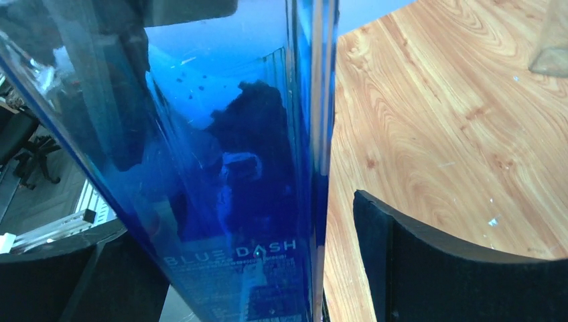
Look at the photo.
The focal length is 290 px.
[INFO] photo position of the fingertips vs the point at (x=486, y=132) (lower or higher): lower
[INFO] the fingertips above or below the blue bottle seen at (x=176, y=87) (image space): below
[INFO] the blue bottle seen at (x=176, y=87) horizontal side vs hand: left
